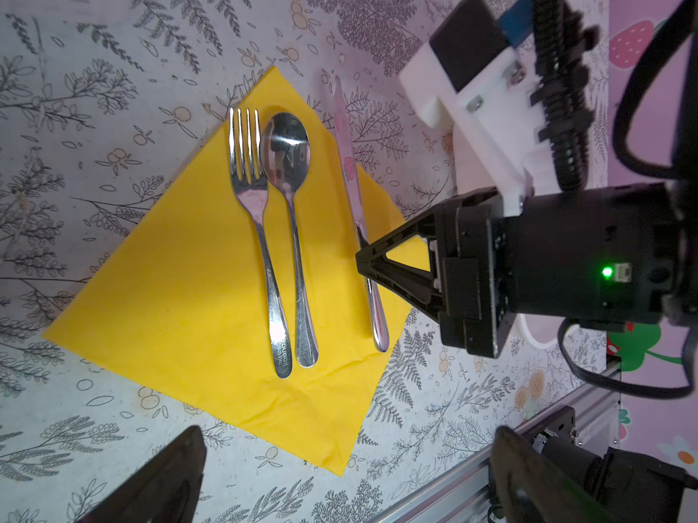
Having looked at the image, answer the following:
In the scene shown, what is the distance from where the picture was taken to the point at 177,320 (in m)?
0.172

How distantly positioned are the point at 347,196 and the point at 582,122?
0.147m

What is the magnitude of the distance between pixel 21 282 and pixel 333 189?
0.593 feet

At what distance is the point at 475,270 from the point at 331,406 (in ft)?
0.518

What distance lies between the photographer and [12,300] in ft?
0.459

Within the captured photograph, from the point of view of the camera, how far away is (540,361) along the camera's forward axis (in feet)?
1.294

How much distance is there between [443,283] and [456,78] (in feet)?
0.298

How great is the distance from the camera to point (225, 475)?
0.619 ft

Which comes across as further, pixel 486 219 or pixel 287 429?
pixel 287 429

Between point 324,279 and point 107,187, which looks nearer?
point 107,187

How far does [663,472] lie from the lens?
0.276 meters

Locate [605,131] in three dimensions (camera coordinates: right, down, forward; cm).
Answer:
(42.8, -20.1, 49.4)

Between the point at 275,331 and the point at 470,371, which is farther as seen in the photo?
the point at 470,371

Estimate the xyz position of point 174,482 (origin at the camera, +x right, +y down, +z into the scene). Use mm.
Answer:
(-46, 54, 75)

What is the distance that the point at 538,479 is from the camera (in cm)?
6.8

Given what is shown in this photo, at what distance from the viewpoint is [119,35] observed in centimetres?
16.3

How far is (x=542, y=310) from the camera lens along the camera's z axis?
0.447 ft
